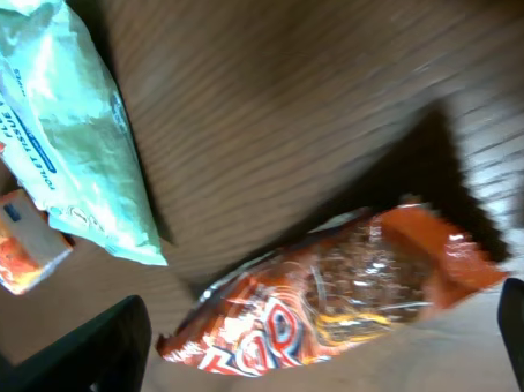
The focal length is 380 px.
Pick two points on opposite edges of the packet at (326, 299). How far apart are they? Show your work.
Real size ≈ 4.0 cm
Opposite edges: (303, 242), (347, 349)
Apparent size = √((347 − 303)² + (349 − 242)²) = 116 px
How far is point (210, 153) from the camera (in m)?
0.15
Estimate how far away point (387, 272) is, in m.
0.11
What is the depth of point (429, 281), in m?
0.11
